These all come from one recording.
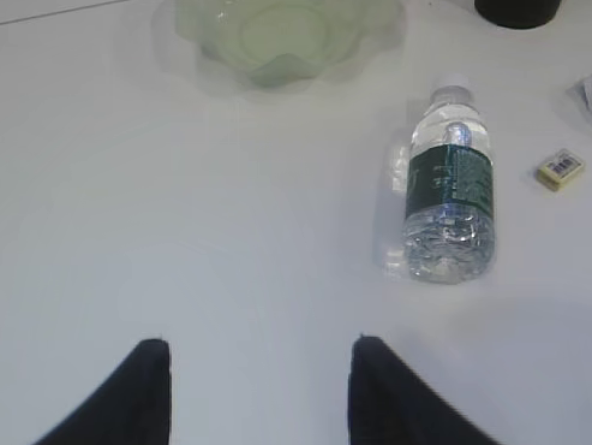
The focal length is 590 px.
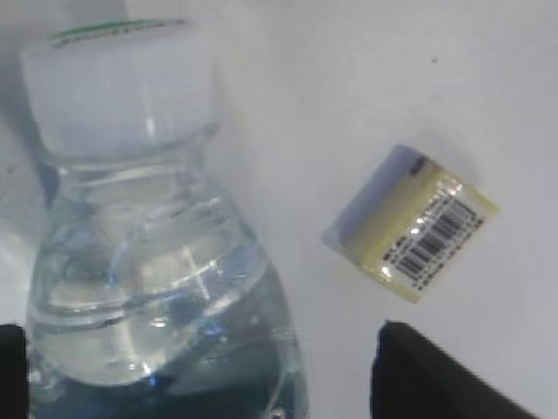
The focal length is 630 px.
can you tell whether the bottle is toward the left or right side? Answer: left
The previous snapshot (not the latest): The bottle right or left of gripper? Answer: right
